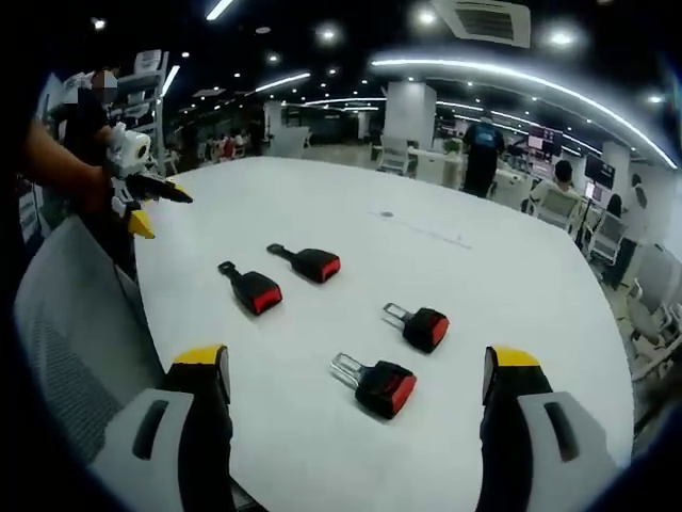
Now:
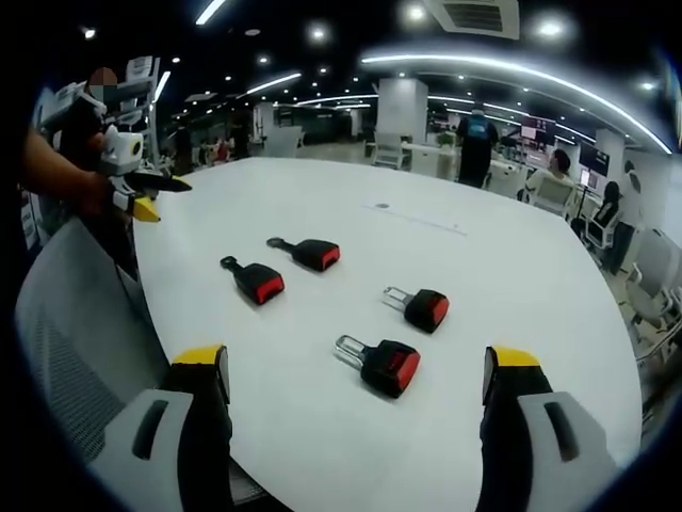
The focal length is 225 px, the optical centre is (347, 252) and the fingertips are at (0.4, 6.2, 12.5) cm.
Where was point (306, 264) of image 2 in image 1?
[305, 274]
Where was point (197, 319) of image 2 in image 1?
[194, 326]
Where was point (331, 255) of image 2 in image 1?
[332, 266]
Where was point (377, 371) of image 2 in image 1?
[373, 393]
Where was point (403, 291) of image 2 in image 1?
[402, 309]
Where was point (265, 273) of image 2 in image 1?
[263, 283]
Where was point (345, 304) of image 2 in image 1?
[344, 319]
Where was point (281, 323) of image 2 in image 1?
[279, 336]
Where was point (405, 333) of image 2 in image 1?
[403, 352]
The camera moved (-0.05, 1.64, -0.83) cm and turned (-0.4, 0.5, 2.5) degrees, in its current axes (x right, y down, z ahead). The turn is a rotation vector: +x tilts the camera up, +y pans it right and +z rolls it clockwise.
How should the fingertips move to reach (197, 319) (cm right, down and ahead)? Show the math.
In image 1: (194, 326)
Lens distortion: too large to triangulate
Depth ≈ 25.1 cm
Right of the camera ≈ -20.8 cm
Down from the camera ≈ 9.3 cm
Offset = (right, down, depth) - fingertips = (-20.8, 9.3, 25.1) - (0.4, 6.2, 12.5) = (-21.2, 3.1, 12.6) cm
Between the fingers? no
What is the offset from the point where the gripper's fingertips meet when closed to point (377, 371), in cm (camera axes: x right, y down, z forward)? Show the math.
In image 1: (373, 393)
Lens distortion: too large to triangulate
Depth ≈ 18.4 cm
Right of the camera ≈ 2.8 cm
Down from the camera ≈ 10.9 cm
Offset = (right, down, depth) - fingertips = (2.8, 10.9, 18.4) - (0.4, 6.2, 12.5) = (2.4, 4.7, 5.9) cm
Between the fingers? no
